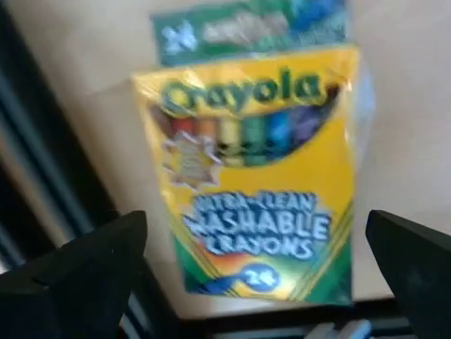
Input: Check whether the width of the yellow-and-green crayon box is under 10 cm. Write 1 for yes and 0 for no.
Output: 1
